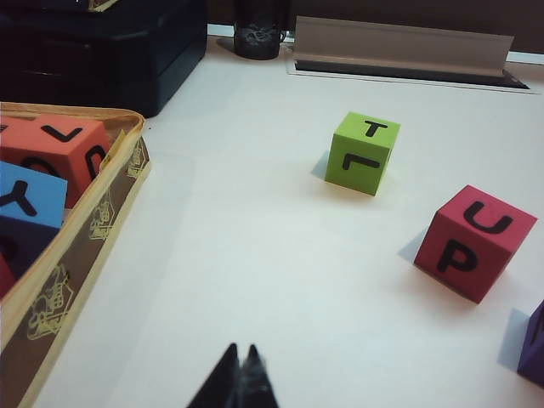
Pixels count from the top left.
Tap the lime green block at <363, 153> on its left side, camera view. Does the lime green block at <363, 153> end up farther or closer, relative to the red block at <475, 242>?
closer
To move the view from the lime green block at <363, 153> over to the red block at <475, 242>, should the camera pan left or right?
right
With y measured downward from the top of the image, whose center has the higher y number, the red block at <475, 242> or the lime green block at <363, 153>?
the red block
